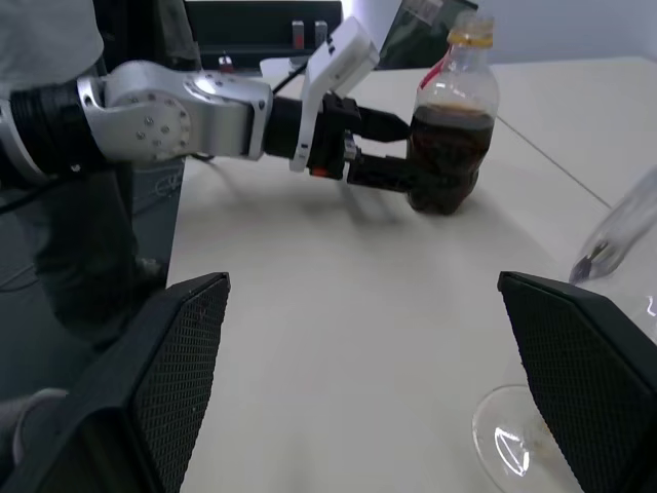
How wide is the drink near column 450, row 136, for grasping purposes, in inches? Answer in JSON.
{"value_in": 2.5}
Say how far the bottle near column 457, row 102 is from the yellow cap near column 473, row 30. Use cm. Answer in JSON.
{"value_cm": 5.4}
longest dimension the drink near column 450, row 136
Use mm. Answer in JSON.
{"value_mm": 96}
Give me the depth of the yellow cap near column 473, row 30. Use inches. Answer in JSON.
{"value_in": 12.2}
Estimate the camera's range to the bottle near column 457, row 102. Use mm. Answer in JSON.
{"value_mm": 330}
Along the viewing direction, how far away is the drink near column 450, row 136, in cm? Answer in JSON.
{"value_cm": 33.9}
